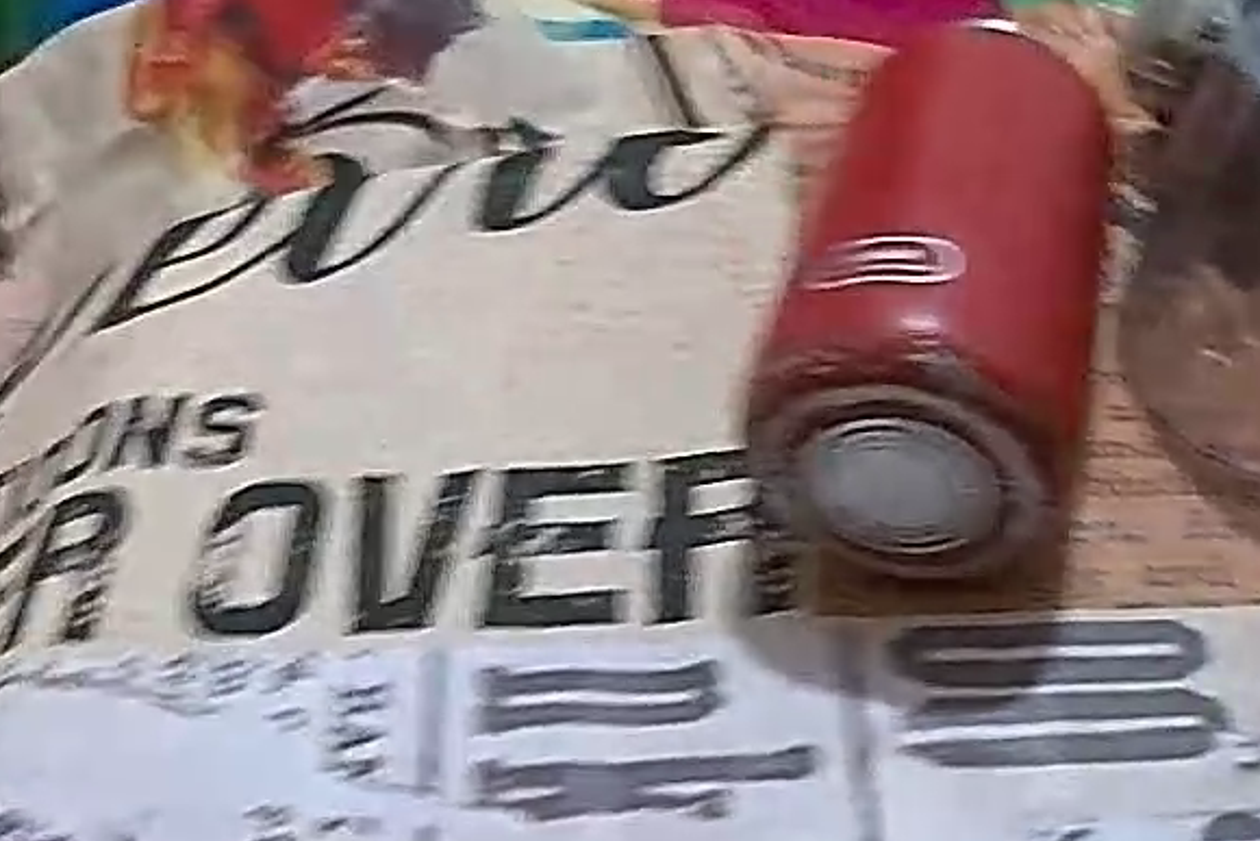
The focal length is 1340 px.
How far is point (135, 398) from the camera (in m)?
0.29
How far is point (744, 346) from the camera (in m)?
0.29
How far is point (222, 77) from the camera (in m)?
0.47
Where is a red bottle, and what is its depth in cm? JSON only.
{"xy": [915, 409], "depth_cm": 20.5}
